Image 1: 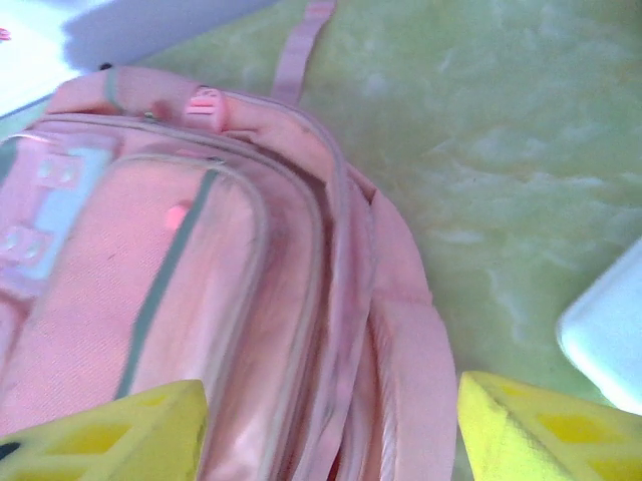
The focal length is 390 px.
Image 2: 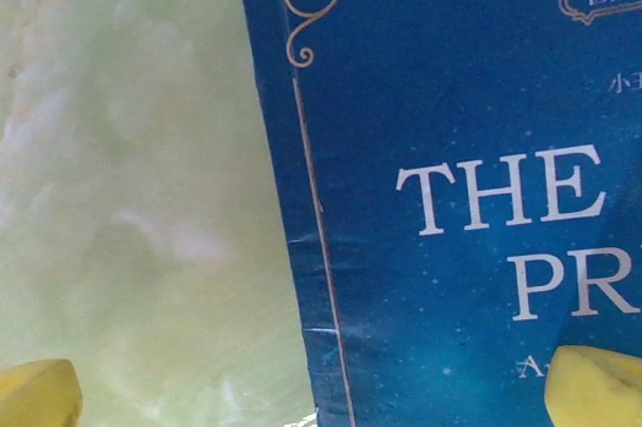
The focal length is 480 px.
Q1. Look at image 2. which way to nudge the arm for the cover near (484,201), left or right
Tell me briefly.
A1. Confirmed: right.

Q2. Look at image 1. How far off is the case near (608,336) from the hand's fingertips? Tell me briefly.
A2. The fingertips are 138 mm from the case near (608,336).

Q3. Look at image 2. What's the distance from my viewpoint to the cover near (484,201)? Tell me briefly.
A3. The camera is 86 mm from the cover near (484,201).

